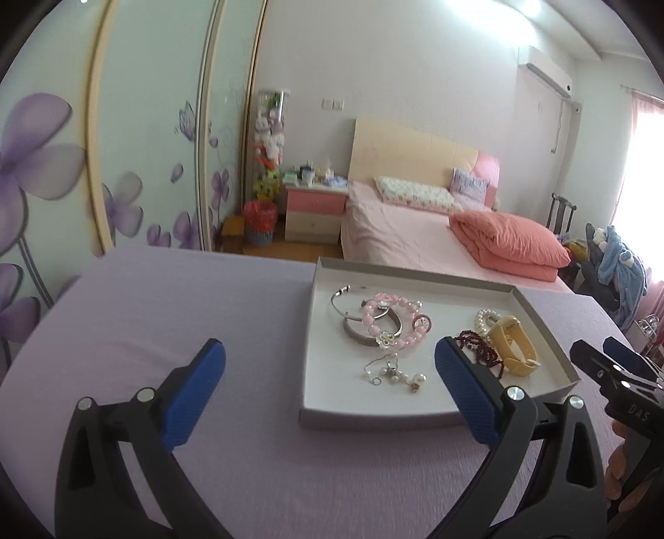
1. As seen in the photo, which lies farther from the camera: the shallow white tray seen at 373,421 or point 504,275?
point 504,275
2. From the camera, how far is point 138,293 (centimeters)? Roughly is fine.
26 cm or so.
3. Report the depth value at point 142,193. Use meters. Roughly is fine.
Estimated at 0.73 m.
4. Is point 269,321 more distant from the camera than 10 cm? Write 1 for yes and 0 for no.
1
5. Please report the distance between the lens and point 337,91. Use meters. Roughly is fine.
Roughly 1.70 m.
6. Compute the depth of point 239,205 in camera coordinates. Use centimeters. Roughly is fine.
Estimated at 203 cm.
